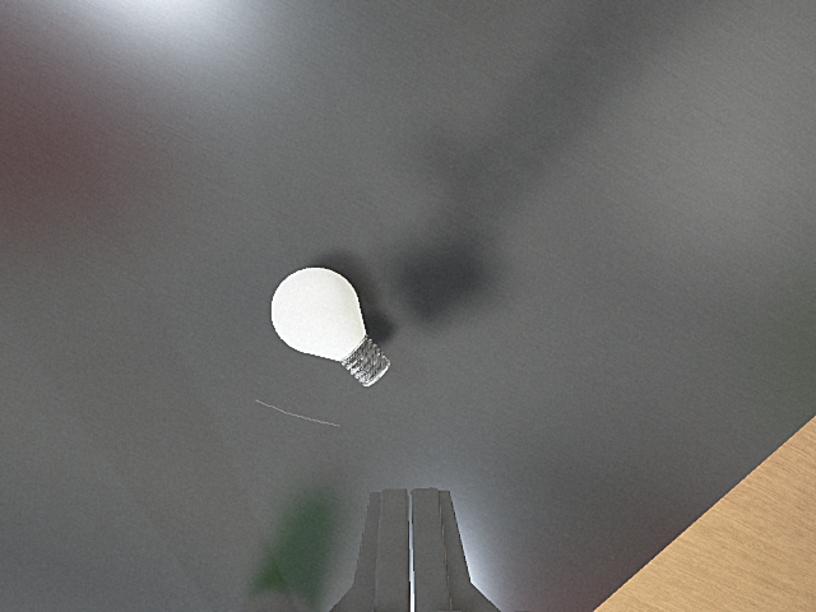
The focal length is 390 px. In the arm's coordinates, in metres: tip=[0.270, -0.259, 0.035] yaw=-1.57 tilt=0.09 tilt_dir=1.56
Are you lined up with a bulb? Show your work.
Bulb: pixel (327, 321)
Where the gripper would land: (421, 378)
Offset right in the image ≈ -0.035 m
Offset up in the image ≈ 0.044 m
Image right, in the arm's axes = (cos(yaw), sin(yaw)) = (cos(-1.57), sin(-1.57)) = (0.001, -1.000)
Image up, in the arm's axes = (-sin(yaw), cos(yaw)) = (1.000, 0.001)
Move = offset right × image right + offset up × image up = -0.035 × (0.001, -1.000) + 0.044 × (1.000, 0.001) = (0.044, 0.035) m
Goal = tip + move = (0.270, -0.259) + (0.044, 0.035) = (0.314, -0.224) m
Length of the move = √(0.044² + 0.035²) = 0.056 m
Lined up (within 0.02 m)? 0.056 ≥ 0.02, so no
